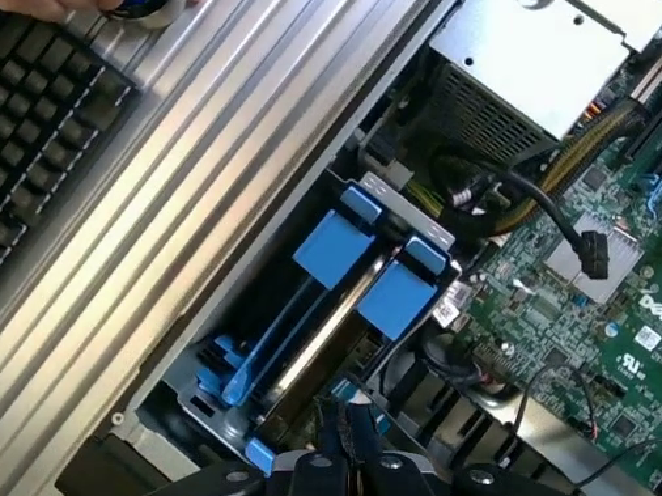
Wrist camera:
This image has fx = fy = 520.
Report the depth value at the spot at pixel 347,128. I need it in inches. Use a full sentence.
From the lens, the spot at pixel 347,128 is about 7.7 inches away.

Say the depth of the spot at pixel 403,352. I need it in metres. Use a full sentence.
The estimated depth of the spot at pixel 403,352 from the camera is 0.348 metres.

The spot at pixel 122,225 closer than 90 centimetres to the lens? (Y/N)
Y

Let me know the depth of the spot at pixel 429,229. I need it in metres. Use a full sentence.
In camera coordinates, the spot at pixel 429,229 has a depth of 0.208 metres.

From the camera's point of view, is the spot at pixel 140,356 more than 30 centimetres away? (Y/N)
Y

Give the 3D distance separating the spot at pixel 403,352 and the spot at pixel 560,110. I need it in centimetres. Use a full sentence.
The spot at pixel 560,110 lies at a distance from the spot at pixel 403,352 of about 19.8 centimetres.

